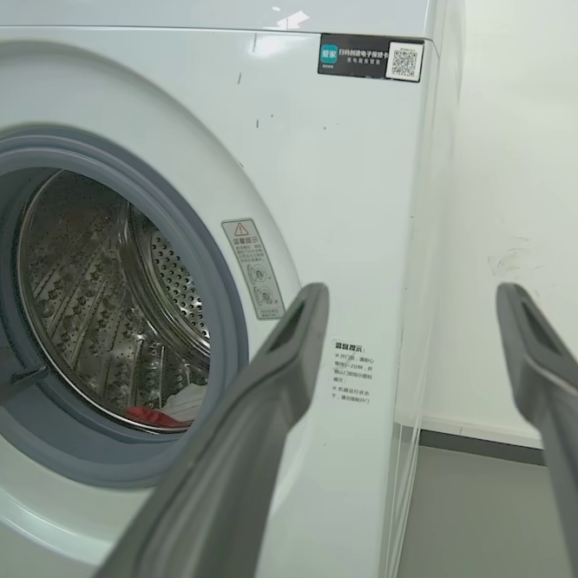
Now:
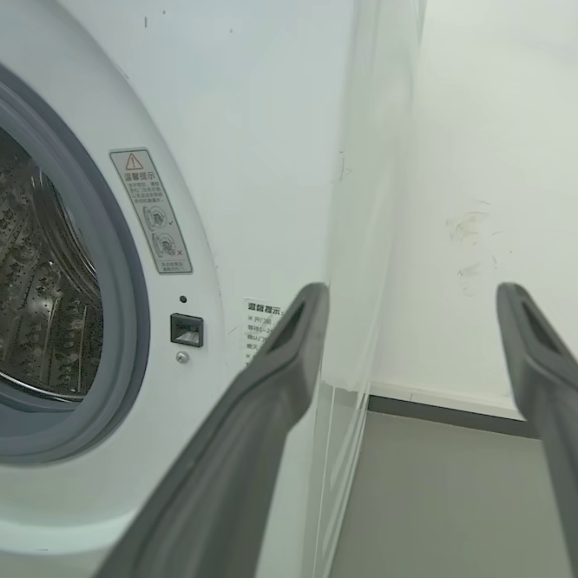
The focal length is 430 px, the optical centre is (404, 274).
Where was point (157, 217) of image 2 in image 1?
[258, 273]
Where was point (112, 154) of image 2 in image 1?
[223, 224]
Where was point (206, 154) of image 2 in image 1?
[303, 223]
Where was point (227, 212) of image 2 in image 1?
[319, 268]
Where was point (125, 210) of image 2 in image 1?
[232, 268]
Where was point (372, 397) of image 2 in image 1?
[424, 432]
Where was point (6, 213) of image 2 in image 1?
[98, 266]
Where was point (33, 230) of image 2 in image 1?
[118, 281]
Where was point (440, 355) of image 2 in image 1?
[487, 388]
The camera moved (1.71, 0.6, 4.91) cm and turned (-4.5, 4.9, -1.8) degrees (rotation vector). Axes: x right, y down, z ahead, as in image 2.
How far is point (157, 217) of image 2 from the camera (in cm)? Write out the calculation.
Same point in image 1: (258, 273)
Lens distortion: small
Without the rotation = (258, 273) rotated by (4.5, -4.9, 1.8) degrees = (216, 233)
Shift in x = 216 - 157 = 59 px
Pixels from centre = 216 - 404 = -188 px
Depth = (focal length * move right - pixels from centre * move ahead) / shift = (430 * 1.71 - (-188) * 4.91) / 59 = (735.3 - (-923.08)) / 59 = 1658.38 / 59 = 28.1 cm
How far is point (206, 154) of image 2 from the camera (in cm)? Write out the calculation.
Same point in image 1: (303, 223)
Lens distortion: small
Without the rotation = (303, 223) rotated by (4.5, -4.9, 1.8) degrees = (264, 183)
Shift in x = 264 - 206 = 58 px
Pixels from centre = 264 - 404 = -140 px
Depth = (focal length * move right - pixels from centre * move ahead) / shift = (430 * 1.71 - (-140) * 4.91) / 58 = (735.3 - (-687.4)) / 58 = 1422.7 / 58 = 24.5 cm
